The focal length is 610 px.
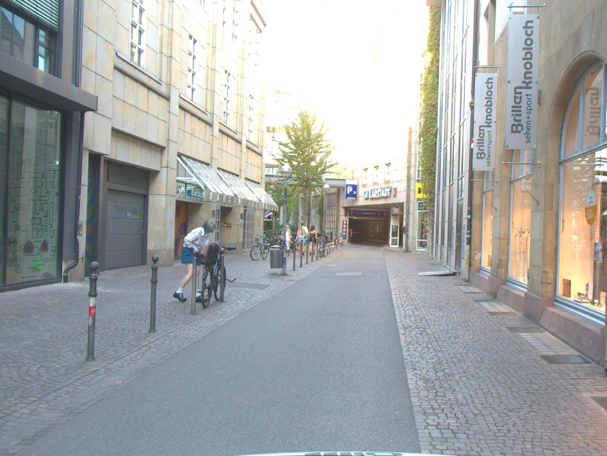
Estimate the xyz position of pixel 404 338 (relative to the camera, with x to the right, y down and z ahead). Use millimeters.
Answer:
(1409, 1460, 8479)

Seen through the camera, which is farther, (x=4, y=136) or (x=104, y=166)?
(x=104, y=166)

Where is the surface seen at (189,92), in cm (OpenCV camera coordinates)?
(-440, -496, 2369)

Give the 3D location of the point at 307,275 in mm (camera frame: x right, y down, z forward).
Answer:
(128, 1531, 20707)

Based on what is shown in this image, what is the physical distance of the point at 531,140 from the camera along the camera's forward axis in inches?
398

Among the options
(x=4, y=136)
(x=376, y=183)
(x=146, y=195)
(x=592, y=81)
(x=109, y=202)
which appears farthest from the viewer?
(x=376, y=183)

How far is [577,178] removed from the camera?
961 cm

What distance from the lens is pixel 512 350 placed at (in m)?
7.61

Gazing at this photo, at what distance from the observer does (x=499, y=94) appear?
46.8ft

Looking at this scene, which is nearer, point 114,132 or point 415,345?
point 415,345

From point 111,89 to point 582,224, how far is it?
12.2 m

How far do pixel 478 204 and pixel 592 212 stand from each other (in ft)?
30.1

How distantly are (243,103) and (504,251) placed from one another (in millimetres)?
20616

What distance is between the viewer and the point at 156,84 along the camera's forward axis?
20.1 m

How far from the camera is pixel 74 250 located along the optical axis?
14.5 meters

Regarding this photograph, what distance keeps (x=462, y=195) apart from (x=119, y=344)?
14443 mm

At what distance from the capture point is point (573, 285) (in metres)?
9.57

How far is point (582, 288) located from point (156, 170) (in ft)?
48.3

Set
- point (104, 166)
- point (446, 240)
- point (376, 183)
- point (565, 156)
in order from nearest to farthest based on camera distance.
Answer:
point (565, 156)
point (104, 166)
point (446, 240)
point (376, 183)

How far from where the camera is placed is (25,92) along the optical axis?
40.3ft

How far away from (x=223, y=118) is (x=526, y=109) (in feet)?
66.0

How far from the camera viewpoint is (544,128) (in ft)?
33.0

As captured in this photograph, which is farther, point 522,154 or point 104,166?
point 104,166
